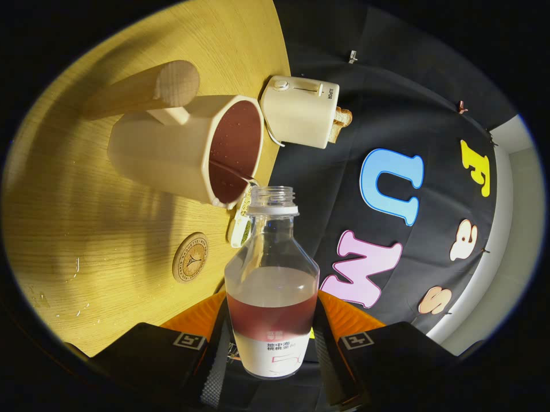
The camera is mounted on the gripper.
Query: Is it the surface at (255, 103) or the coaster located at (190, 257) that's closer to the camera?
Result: The surface at (255, 103)
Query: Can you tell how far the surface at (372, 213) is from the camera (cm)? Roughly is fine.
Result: 66 centimeters
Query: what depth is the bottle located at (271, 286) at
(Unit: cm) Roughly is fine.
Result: 9 centimeters
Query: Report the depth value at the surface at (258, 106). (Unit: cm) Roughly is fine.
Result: 11 centimeters
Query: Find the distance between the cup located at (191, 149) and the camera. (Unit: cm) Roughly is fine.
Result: 7 centimeters
